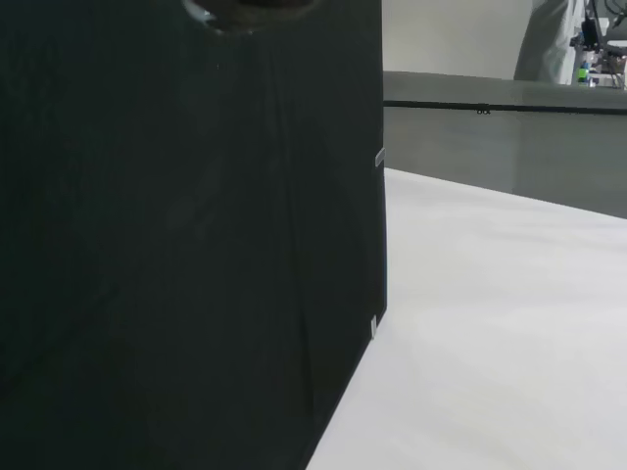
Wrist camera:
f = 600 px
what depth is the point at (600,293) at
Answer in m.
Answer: Close to 1.205 m.
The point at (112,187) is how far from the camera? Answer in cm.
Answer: Roughly 41.5 cm from the viewpoint.
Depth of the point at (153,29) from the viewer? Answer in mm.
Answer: 428 mm from the camera.
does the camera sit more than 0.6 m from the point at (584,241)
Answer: yes
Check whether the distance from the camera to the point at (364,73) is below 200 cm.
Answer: yes
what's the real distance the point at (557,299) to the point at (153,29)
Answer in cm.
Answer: About 99.8 cm.
